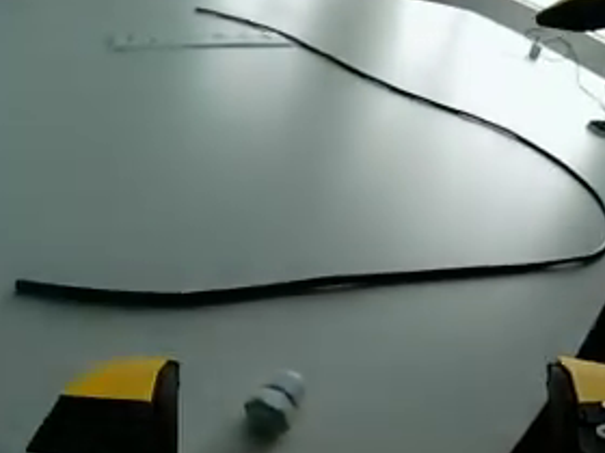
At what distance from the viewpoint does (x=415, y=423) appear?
22.7 centimetres

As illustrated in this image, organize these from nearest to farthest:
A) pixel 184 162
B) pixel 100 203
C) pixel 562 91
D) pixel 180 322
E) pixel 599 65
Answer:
pixel 180 322
pixel 100 203
pixel 184 162
pixel 562 91
pixel 599 65

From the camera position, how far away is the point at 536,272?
36.1cm

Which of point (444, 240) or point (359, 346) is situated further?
point (444, 240)

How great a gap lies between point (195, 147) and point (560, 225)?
381mm

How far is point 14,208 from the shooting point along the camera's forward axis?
10.68 inches

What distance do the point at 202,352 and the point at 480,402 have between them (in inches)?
6.37

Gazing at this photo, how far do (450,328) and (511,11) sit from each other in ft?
8.642

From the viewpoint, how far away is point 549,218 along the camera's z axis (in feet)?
1.455

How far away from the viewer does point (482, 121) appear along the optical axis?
0.639m

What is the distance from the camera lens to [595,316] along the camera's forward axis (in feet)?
1.070

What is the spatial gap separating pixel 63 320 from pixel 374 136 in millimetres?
377

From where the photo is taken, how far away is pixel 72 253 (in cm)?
26.0

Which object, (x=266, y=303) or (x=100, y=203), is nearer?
(x=266, y=303)

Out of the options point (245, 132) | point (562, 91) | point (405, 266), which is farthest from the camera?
point (562, 91)

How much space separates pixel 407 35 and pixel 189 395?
99.7 cm

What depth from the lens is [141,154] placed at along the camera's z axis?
1.187 ft

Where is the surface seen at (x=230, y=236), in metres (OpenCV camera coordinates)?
(-0.050, 0.007, 0.314)

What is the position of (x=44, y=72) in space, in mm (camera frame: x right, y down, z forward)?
(-290, -156, 425)

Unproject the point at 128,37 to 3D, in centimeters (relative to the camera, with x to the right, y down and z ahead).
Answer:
(-24.7, -24.8, 55.8)

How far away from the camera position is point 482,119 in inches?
25.26

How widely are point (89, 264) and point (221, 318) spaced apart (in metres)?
0.088
